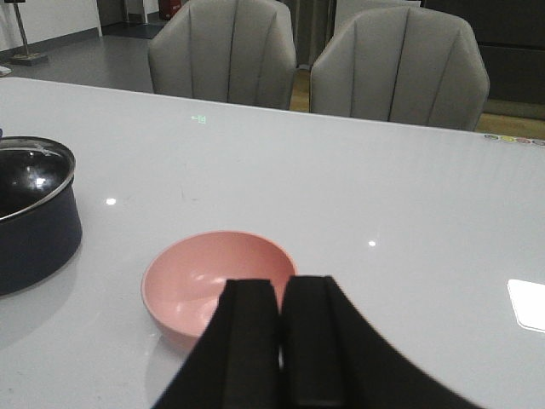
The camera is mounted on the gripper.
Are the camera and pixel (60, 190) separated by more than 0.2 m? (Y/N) Y
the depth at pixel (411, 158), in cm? 69.5 cm from the camera.
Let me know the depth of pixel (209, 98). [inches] Maybe 53.1 in.
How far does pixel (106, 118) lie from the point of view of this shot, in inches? The depth is 32.2 in.
